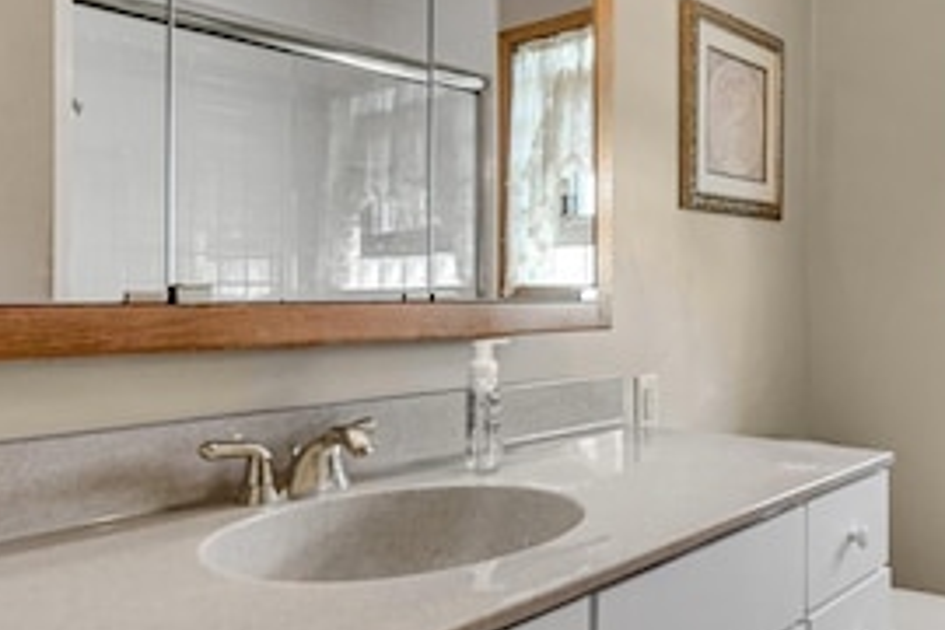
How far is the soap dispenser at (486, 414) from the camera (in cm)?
141.6
